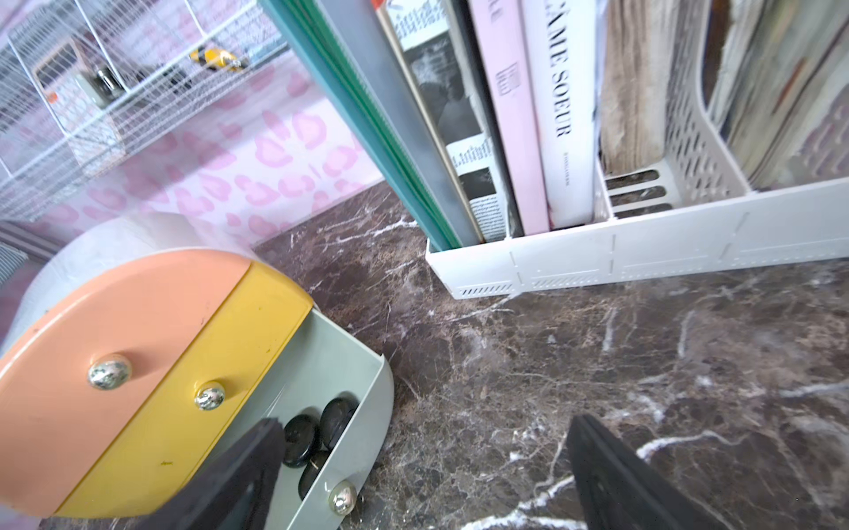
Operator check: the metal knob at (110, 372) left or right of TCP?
Left
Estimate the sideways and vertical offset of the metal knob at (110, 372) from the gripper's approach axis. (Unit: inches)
Left by 8.7 inches, down by 2.7 inches
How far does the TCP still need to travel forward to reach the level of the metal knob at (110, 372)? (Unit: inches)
3.6 inches
